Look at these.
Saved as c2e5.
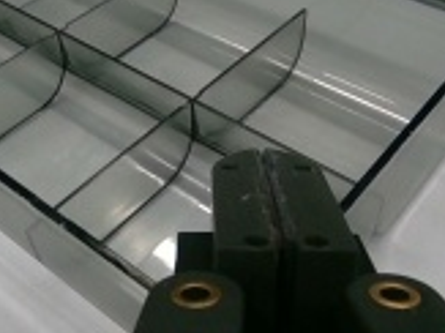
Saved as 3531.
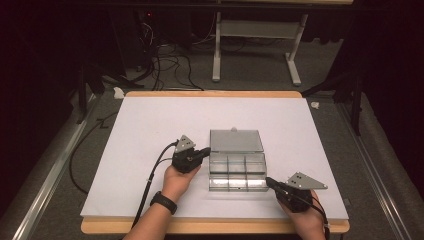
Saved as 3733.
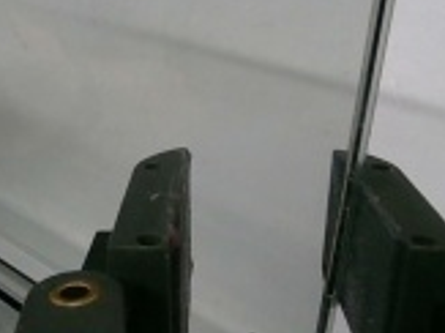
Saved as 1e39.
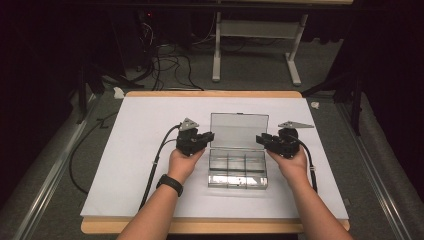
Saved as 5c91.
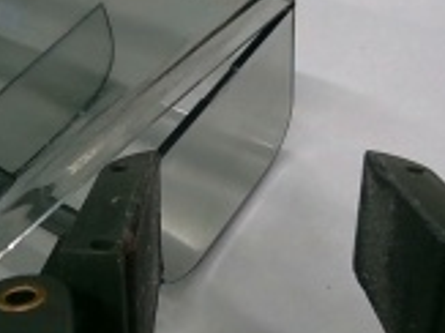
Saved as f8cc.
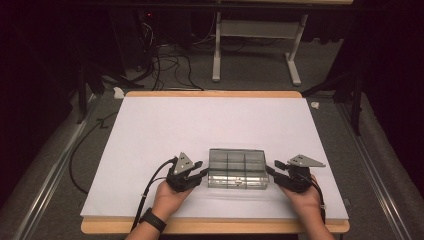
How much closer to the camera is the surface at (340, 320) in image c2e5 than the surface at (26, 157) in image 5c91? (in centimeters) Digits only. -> 9
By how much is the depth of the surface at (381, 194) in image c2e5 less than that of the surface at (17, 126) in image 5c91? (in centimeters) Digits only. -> 4
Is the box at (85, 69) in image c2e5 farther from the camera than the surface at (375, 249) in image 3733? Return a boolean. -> true
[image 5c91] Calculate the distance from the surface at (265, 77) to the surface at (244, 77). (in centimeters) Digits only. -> 1
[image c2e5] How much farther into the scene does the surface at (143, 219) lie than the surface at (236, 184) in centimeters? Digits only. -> 8
